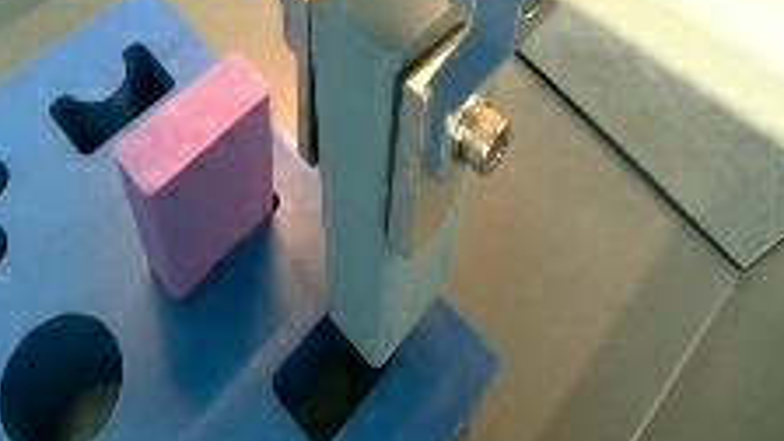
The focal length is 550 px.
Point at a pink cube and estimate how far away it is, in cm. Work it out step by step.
Position in the image: (194, 169)
Endpoints: (159, 110), (251, 234)
Apparent span = √((251 − 159)² + (234 − 110)²) = 154 px
True span ≈ 5.5 cm
Depth = focal length × true span ÷ apparent span = 550 × 5.5 ÷ 154 = 19.6 cm
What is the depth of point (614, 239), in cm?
30.2
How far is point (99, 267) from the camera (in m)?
0.216
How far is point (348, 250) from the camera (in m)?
0.175
